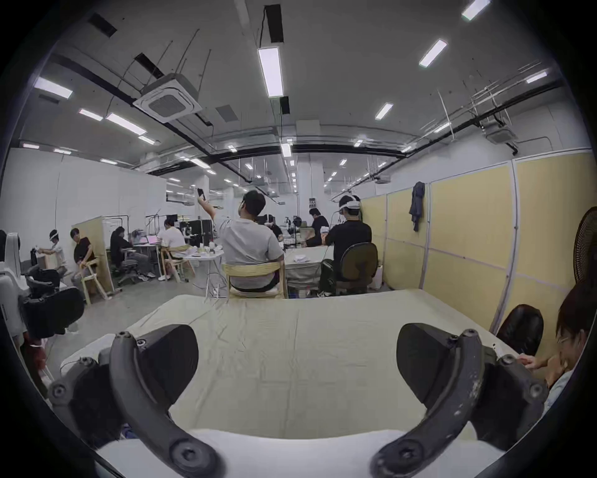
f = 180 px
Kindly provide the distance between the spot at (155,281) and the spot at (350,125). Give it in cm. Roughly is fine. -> Just about 865 centimetres.
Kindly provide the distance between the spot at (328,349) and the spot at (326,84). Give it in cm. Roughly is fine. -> Just about 614 centimetres.
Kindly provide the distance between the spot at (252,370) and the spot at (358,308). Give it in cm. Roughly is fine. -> Just about 72 centimetres.
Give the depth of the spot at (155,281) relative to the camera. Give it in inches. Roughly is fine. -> Roughly 110 inches.
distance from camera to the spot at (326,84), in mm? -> The depth is 3929 millimetres.
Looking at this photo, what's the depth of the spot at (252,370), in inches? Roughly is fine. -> Somewhere near 22 inches.
